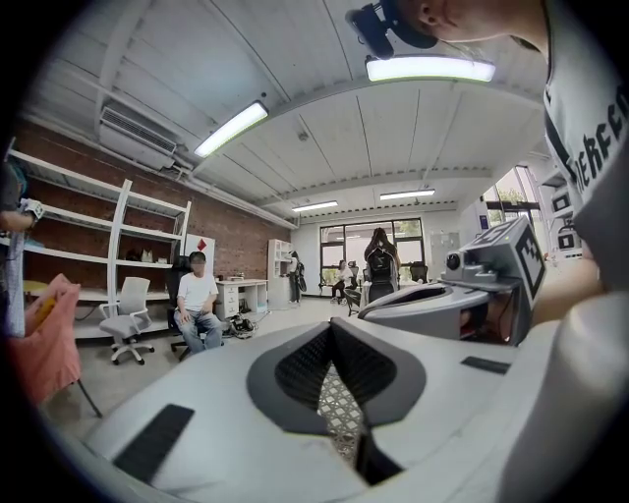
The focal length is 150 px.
Measured in 3D, the distance from the spot at (398, 150) to the spot at (444, 202) is two hundred seventy-nine centimetres.
Measured in 3D, the distance from the spot at (435, 224) to the spot at (330, 207) is three hundred seven centimetres.
Measured in 3D, the distance from the spot at (440, 262) to the spot at (268, 141) is four hundred twenty-nine centimetres.
Relative to the camera, the spot at (444, 202) sits at a depth of three hundred forty-two centimetres.
The z-distance from the camera to the spot at (435, 224) is three hundred sixty-five centimetres.
Of the spot at (398, 150) and the spot at (440, 262), the more remote from the camera is the spot at (440, 262).
